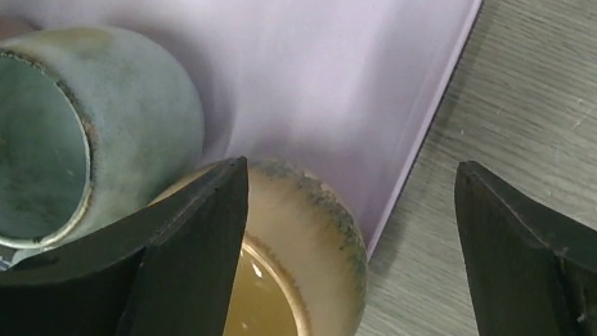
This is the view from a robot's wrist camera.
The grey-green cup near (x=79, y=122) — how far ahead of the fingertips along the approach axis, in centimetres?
Something like 3.3 centimetres.

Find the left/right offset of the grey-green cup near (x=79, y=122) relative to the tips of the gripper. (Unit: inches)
My estimate is 3.9 inches left.

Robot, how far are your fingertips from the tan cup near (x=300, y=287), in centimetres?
5.2 centimetres away.

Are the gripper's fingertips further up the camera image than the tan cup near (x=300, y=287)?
Yes.

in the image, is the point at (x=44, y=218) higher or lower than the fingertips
The point at (x=44, y=218) is lower in the image.

